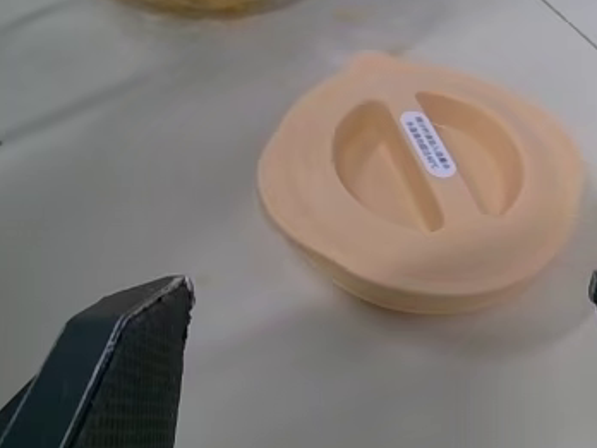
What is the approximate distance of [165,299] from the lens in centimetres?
8.7

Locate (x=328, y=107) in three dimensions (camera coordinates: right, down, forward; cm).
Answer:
(1.4, -5.1, 29.9)

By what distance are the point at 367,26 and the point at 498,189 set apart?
0.442 feet

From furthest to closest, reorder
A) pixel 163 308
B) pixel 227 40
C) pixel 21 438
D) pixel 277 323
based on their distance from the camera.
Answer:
pixel 227 40 > pixel 277 323 > pixel 163 308 > pixel 21 438

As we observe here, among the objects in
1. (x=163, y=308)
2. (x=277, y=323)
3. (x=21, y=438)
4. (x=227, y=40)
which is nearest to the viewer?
(x=21, y=438)

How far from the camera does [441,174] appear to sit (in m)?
0.274

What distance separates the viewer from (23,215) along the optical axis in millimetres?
282

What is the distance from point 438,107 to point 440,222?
0.068 meters

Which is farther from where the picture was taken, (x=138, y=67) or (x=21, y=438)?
(x=138, y=67)

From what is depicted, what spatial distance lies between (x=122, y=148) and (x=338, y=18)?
0.478 feet

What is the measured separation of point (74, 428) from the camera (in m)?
0.062

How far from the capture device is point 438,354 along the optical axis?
0.831 feet

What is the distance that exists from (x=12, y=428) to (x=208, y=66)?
0.297 meters

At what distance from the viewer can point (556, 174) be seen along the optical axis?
0.952ft

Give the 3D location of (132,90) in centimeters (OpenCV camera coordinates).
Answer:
(-7.8, -6.3, 32.9)

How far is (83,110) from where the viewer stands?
0.319 metres

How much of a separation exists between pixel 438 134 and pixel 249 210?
0.092 meters

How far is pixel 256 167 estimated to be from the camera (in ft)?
0.998

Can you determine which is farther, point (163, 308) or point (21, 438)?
point (163, 308)

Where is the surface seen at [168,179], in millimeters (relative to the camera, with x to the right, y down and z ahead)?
(-55, -19, 297)

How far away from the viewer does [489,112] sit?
1.000 ft

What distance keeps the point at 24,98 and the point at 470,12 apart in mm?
245
